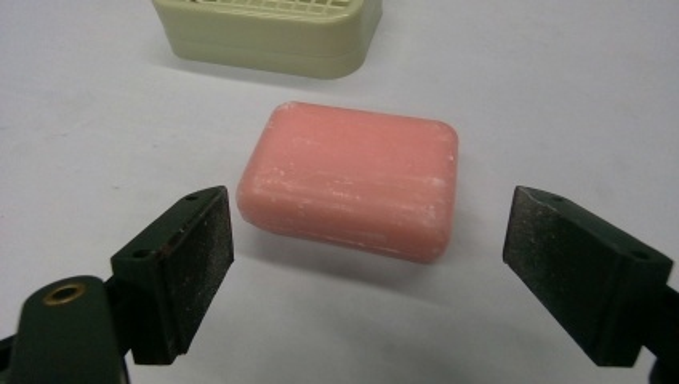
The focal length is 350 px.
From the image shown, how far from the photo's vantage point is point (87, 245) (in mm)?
144

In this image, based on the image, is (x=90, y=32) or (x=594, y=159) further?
(x=90, y=32)

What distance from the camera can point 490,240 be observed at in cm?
13.7

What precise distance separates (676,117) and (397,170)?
6.02 inches

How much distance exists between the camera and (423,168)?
120 millimetres

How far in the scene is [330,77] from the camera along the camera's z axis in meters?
0.191

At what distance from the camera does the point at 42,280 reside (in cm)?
13.6

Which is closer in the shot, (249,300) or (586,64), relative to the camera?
(249,300)

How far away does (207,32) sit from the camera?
18.9cm

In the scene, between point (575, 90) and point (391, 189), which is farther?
point (575, 90)

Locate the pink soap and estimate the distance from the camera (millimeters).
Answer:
(349,178), 119 millimeters

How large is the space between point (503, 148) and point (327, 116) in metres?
0.086

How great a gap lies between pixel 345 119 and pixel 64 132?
153 millimetres

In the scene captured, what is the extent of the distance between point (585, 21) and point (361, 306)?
0.220 metres

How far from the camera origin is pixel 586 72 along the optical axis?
18.6cm

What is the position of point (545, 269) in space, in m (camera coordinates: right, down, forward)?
(0.049, 0.018, 0.082)

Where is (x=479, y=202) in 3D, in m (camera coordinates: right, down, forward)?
(0.060, 0.004, 0.147)

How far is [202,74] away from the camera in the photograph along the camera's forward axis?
20.0 cm
